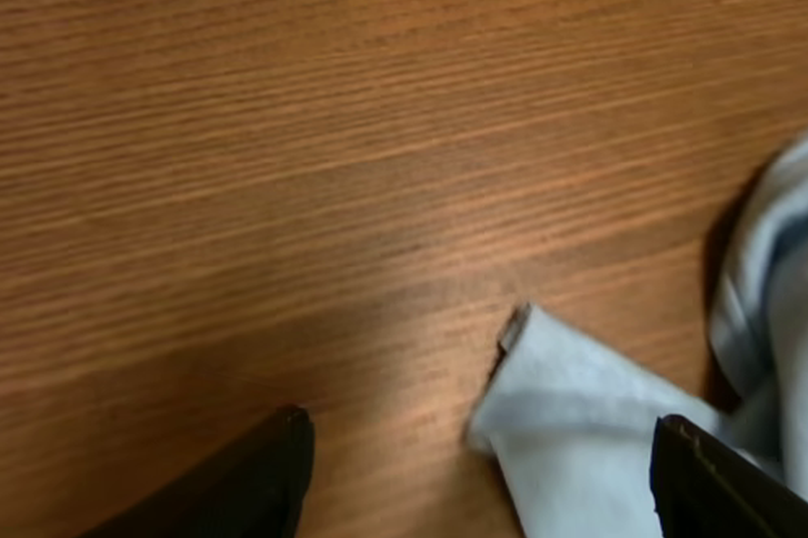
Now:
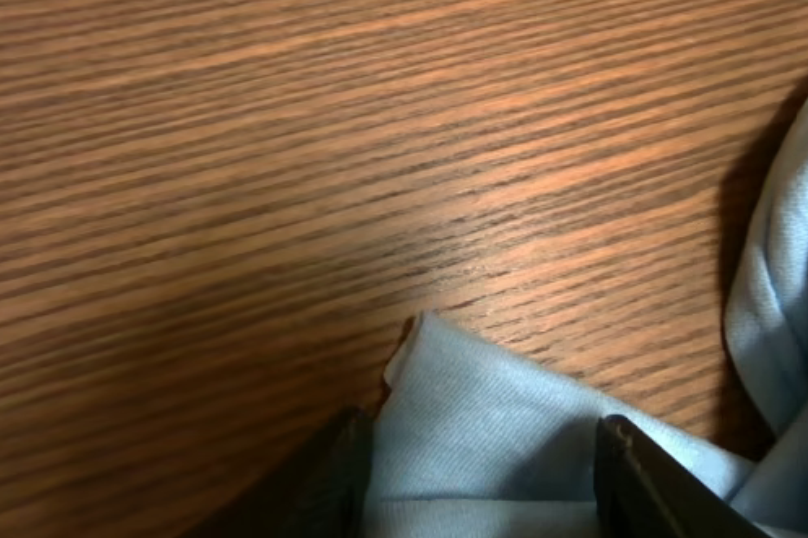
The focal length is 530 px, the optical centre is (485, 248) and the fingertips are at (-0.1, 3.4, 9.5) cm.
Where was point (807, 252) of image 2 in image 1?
[759, 281]
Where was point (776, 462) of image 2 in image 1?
[742, 416]
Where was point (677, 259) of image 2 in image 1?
[676, 284]
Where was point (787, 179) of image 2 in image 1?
[745, 235]
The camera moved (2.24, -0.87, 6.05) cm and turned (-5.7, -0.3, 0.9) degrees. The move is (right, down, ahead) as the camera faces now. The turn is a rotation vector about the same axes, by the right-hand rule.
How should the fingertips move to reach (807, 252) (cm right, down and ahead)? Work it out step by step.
Same point in image 1: (759, 281)
Lens distortion: small
Corrected for the turn = (759, 281) rotated by (5.7, 0.3, -0.9) degrees = (762, 224)
Shift in x = 762 − 807 = -45 px
Pixels from centre = 762 − 485 = 277 px
Depth = (focal length × move right − pixels from centre × move ahead) / shift = (530 × 2.24 − 277 × 6.05) / (-45) = (1187.2 − 1675.85) / (-45) = -488.65 / (-45) = 10.9 cm
Right of the camera = (x − centre x) × depth / focal length = (807 − 485) × 10.9 / 530 = 6.6 cm
Down from the camera = (y − centre y) × depth / focal length = (252 − 248) × 10.9 / 530 = 0.1 cm
Offset = (right, down, depth) − fingertips = (6.6, 0.1, 10.9) − (-0.1, 3.4, 9.5) = (6.7, -3.3, 1.4) cm
Between the fingers? no
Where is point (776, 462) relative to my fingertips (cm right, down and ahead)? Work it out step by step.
Same point in image 1: (742, 416)
Lens distortion: small
Corrected for the turn = (742, 416) rotated by (5.7, 0.3, -0.9) degrees = (741, 356)
Shift in y = 356 − 462 = -106 px
Pixels from centre = 356 − 248 = 108 px
Depth = (focal length × move down − pixels from centre × move ahead) / shift = (530 × (-0.87) − 108 × 6.05) / (-106) = (-461.1 − 653.4) / (-106) = -1114.5 / (-106) = 10.5 cm
Right of the camera = (x − centre x) × depth / focal length = (776 − 485) × 10.5 / 530 = 5.8 cm
Down from the camera = (y − centre y) × depth / focal length = (462 − 248) × 10.5 / 530 = 4.2 cm
Offset = (right, down, depth) − fingertips = (5.8, 4.2, 10.5) − (-0.1, 3.4, 9.5) = (5.9, 0.8, 1.0) cm
Between the fingers? no
